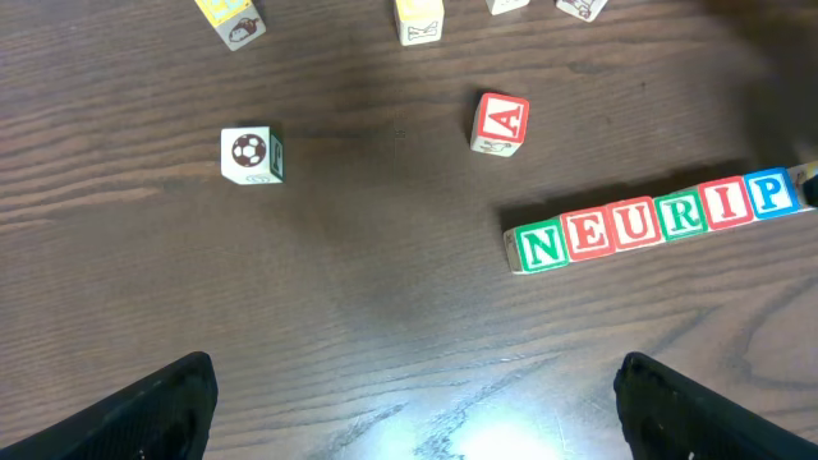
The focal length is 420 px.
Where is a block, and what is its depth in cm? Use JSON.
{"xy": [251, 146], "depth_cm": 25.4}
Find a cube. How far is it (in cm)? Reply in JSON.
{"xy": [418, 24], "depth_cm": 27.3}
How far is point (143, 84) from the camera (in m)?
0.290
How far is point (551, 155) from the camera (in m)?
0.289
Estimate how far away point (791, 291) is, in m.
0.282
